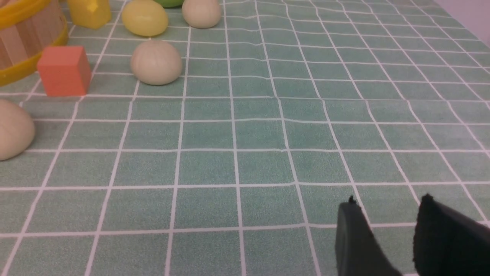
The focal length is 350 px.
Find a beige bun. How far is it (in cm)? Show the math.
Position in the image: (12, 128)
Opposite edges: (17, 105), (17, 155)
Size in the image = 155 - 105 = 50 px
Actual size: about 3.9 cm
Distance = focal length * actual size / size in the image = 350 * 3.9 / 50 = 27.3 cm
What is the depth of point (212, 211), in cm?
25.5
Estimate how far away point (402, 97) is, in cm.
39.6
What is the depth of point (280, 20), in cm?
52.2
